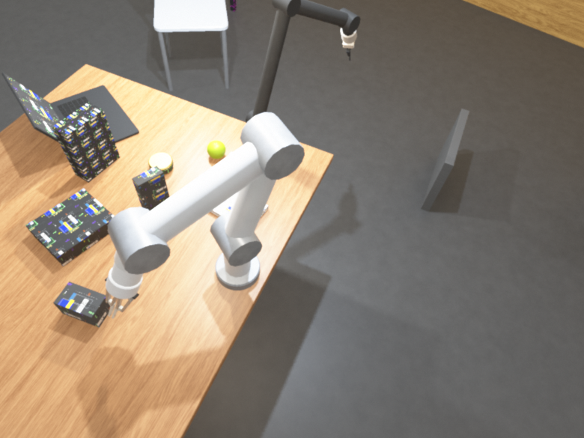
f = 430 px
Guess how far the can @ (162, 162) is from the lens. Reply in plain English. Maybe 5.1 feet.
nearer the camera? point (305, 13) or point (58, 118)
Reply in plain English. Point (305, 13) is the nearer one.
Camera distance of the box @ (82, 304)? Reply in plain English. It's about 3.9 feet away.
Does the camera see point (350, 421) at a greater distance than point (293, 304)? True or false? false
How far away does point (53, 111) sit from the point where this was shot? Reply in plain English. It's 5.4 feet away.
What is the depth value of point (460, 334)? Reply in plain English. The depth is 6.8 feet.
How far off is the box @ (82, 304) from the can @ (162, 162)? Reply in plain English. Around 1.9 feet, point to point.
